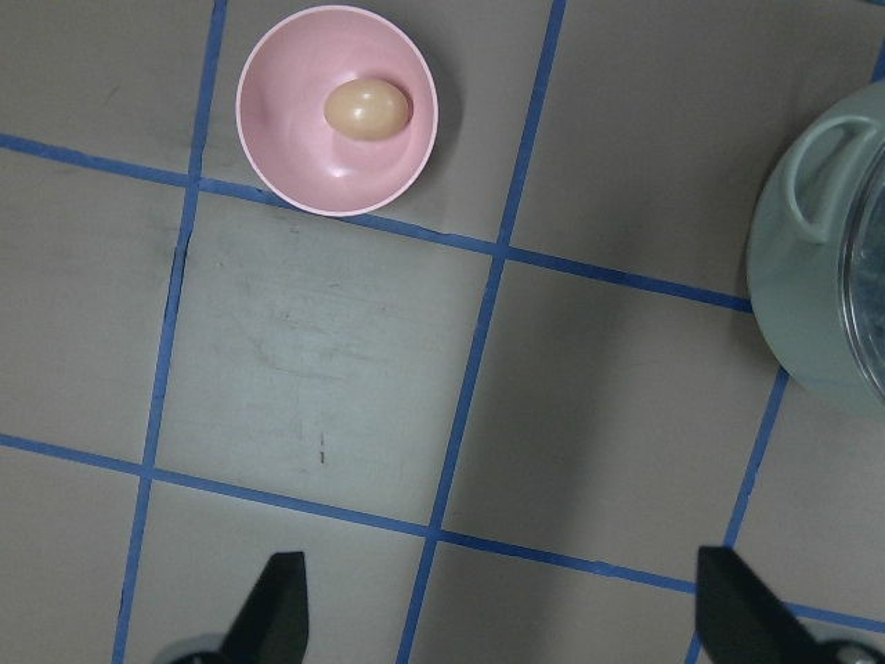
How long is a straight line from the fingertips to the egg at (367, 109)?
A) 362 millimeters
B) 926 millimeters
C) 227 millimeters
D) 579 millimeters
A
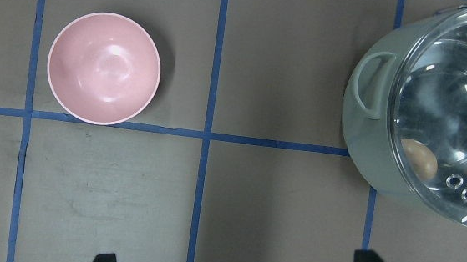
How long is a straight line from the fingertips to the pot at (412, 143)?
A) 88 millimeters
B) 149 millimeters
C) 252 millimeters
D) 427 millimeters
D
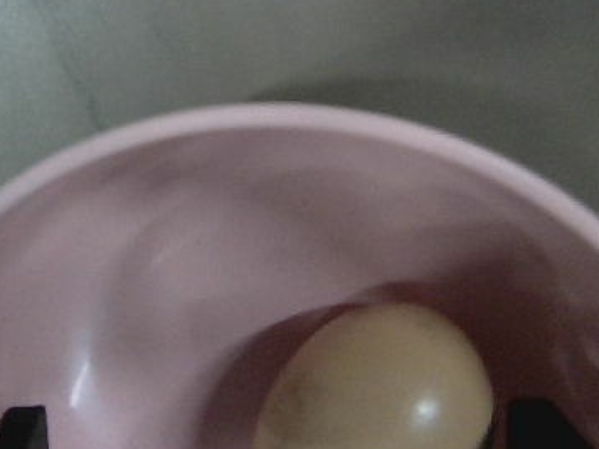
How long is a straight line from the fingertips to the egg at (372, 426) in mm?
27 millimeters
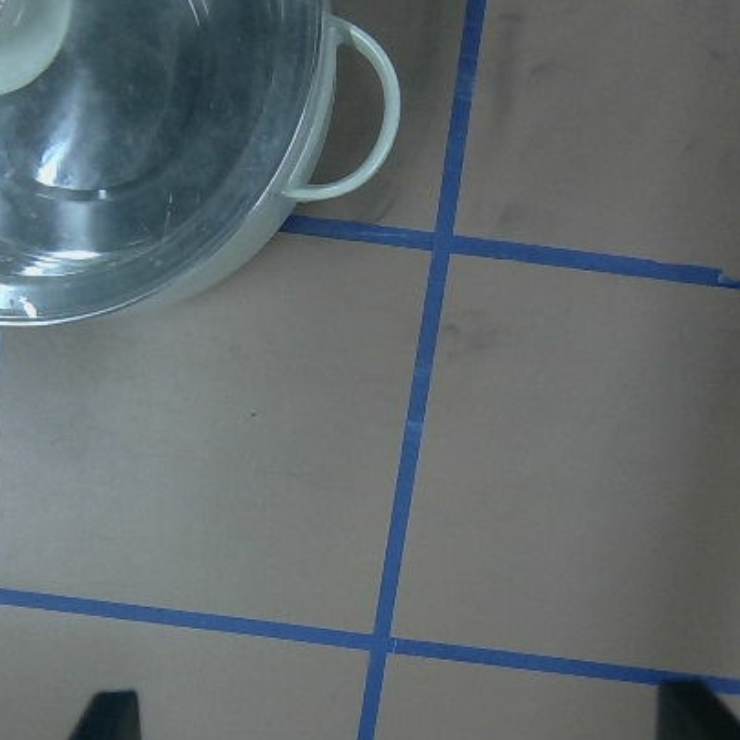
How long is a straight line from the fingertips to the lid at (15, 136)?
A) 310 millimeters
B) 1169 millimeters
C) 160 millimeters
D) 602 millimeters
A
